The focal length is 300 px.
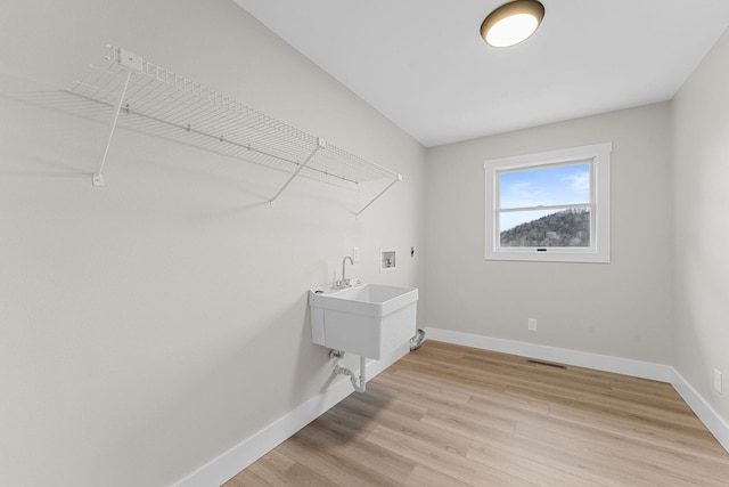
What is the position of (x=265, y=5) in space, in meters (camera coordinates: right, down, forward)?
(-0.50, -1.21, 1.53)

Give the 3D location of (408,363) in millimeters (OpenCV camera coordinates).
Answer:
(430, 1172, 2953)

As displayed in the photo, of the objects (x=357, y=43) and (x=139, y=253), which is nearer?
(x=139, y=253)

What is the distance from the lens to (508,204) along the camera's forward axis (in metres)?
3.31

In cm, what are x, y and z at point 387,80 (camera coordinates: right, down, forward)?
(17, -120, 222)

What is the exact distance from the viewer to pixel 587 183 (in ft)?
9.62

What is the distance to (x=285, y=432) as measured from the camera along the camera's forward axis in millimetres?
1789

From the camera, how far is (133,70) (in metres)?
0.77

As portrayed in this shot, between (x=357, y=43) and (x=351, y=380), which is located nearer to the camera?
(x=357, y=43)

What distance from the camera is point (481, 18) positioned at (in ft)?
5.28

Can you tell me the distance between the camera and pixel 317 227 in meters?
2.05

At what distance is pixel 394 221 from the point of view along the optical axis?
3016 mm

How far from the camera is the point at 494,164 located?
128 inches

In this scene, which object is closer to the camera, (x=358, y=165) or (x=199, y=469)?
(x=199, y=469)

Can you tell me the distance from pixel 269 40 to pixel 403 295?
172 centimetres

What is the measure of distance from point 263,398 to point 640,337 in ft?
10.3

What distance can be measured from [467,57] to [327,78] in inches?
37.2

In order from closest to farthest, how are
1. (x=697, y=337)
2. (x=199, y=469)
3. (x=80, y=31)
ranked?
(x=80, y=31) → (x=199, y=469) → (x=697, y=337)

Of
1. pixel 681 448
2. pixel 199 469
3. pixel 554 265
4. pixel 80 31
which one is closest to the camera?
pixel 80 31

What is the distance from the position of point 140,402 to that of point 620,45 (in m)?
3.09

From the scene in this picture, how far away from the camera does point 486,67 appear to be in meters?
2.05

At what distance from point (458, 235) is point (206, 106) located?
9.35ft

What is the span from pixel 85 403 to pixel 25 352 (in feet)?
0.86
